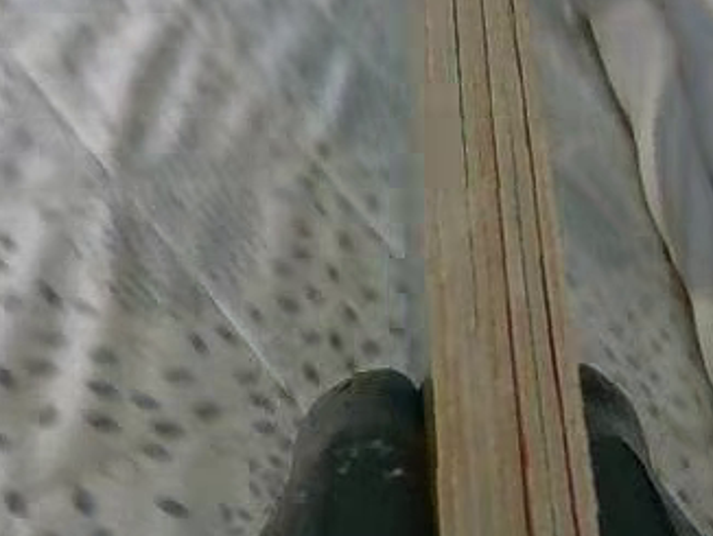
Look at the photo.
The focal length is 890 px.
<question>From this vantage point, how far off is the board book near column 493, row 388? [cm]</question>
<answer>6.7 centimeters</answer>
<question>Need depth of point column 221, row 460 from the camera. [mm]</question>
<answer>263 millimeters</answer>
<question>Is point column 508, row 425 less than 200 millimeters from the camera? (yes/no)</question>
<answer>Yes</answer>
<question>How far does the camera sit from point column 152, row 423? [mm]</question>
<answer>261 millimeters</answer>
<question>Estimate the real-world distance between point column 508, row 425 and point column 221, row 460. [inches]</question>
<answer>8.3 inches</answer>
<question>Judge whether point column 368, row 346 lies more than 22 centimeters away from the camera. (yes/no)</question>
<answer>Yes</answer>
